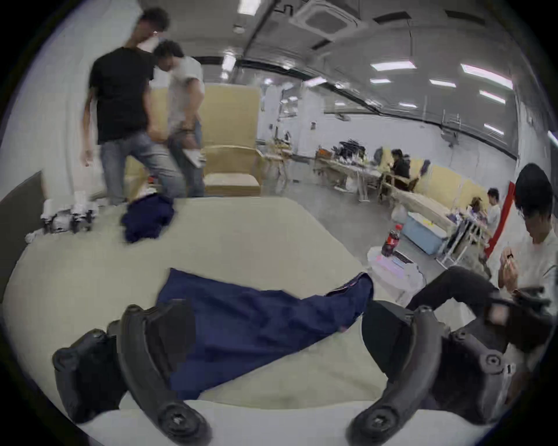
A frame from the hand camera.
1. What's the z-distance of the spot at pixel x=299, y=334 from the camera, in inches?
11.6 inches.
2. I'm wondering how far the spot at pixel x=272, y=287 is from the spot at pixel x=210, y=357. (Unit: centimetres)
24.9 centimetres.
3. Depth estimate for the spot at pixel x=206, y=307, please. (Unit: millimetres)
331 millimetres.
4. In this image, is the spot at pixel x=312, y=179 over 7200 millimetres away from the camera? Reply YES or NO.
NO.
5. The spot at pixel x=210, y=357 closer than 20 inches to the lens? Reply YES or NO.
YES.
